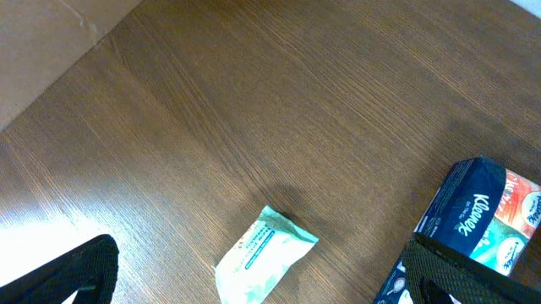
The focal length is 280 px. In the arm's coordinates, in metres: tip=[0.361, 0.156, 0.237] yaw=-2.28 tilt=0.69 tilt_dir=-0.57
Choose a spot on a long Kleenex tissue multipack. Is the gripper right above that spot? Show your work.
Long Kleenex tissue multipack: at (482, 218)
Going straight down, the gripper lands at: (291, 227)
Gap right in the image ≈ 0.182 m
Gap up in the image ≈ 0.011 m
Image right, in the arm's axes = (cos(yaw), sin(yaw)) = (cos(-2.28), sin(-2.28)) = (-0.651, -0.759)
Image up, in the arm's axes = (-sin(yaw), cos(yaw)) = (0.759, -0.651)
Move = gap right · image right + gap up · image up = 0.182 · (-0.651, -0.759) + 0.011 · (0.759, -0.651) = (-0.110, -0.145) m
Target = tip + move = (0.361, 0.156) + (-0.110, -0.145) = (0.251, 0.011) m
Distance to move = √((-0.110)² + (-0.145)²) = 0.182 m
Lined up (within 0.02 m)? 0.182 ≥ 0.02, so no
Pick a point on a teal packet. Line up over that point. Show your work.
Teal packet: at (275, 243)
Going straight down, the gripper lands at: (291, 227)
Gap right in the image ≈ -0.017 m
Gap up in the image ≈ -0.017 m
Image right, in the arm's axes = (cos(yaw), sin(yaw)) = (cos(-2.28), sin(-2.28)) = (-0.651, -0.759)
Image up, in the arm's axes = (-sin(yaw), cos(yaw)) = (0.759, -0.651)
Move = gap right · image right + gap up · image up = -0.017 · (-0.651, -0.759) + (-0.017) · (0.759, -0.651) = (-0.002, 0.024) m
Target = tip + move = (0.361, 0.156) + (-0.002, 0.024) = (0.359, 0.180) m
Distance to move = √((-0.002)² + 0.024²) = 0.024 m
Lined up to begin with (within 0.02 m)? 0.024 ≥ 0.02, so no
